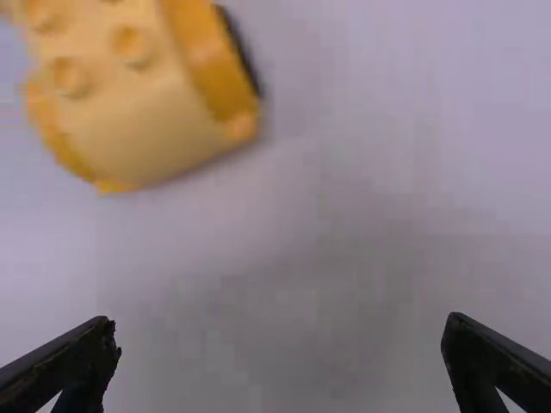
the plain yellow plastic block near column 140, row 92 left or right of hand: left
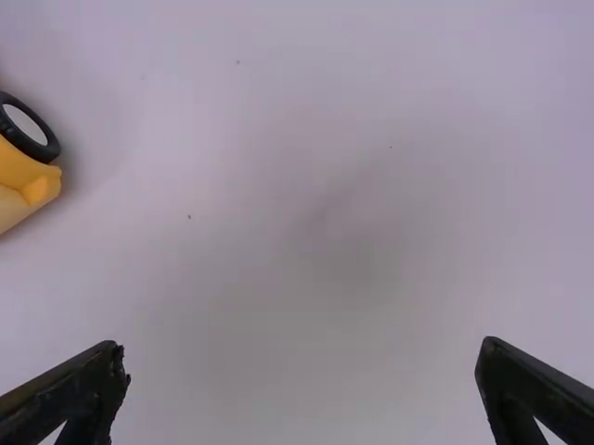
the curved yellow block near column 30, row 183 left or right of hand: left
